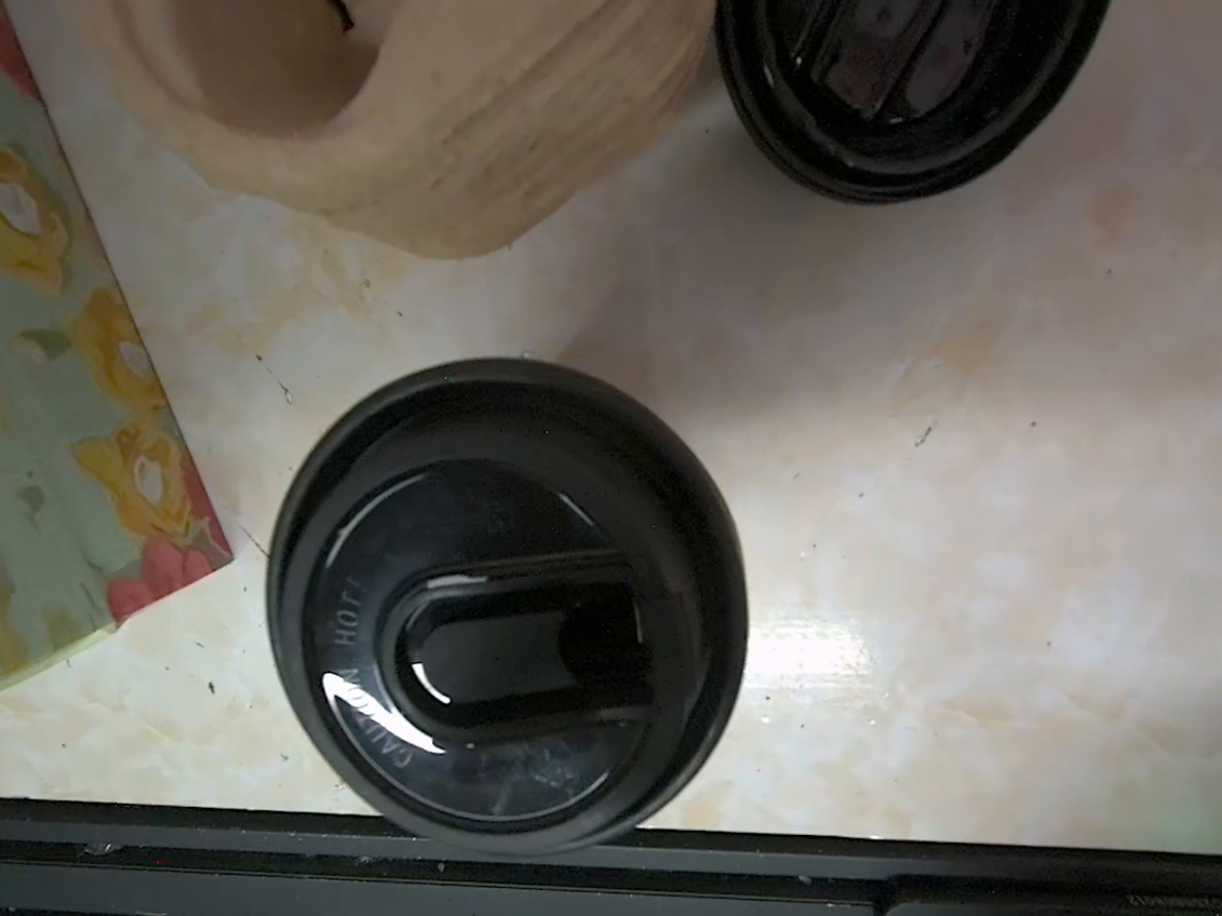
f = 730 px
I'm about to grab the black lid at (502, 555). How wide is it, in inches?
~3.2 in.
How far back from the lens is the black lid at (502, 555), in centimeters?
~11.7 cm.
